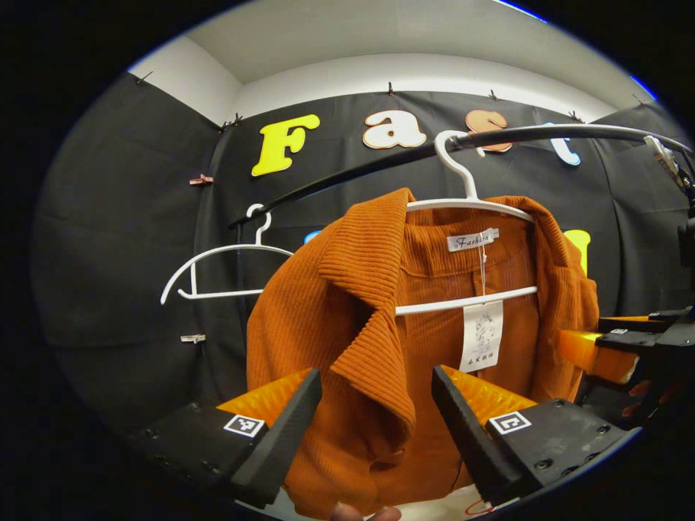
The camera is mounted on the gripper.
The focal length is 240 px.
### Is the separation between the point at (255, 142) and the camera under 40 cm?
No.

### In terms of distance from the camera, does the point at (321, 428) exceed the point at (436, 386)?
Yes.

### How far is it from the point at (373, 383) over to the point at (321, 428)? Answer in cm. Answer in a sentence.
I get 9.9 cm.

